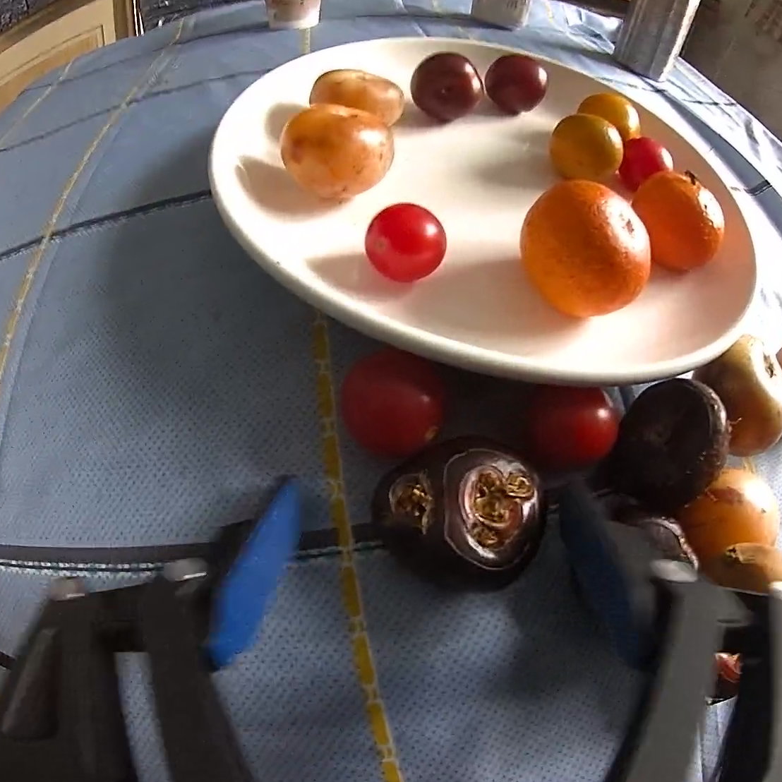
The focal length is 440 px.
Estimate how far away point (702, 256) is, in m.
0.15
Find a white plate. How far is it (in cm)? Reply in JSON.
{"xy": [479, 169], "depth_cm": 19.2}
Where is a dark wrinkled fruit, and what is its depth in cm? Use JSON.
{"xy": [460, 513], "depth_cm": 9.9}
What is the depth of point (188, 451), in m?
0.12
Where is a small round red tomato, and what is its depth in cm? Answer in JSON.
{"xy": [393, 395], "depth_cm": 11.4}
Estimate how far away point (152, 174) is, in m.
0.19
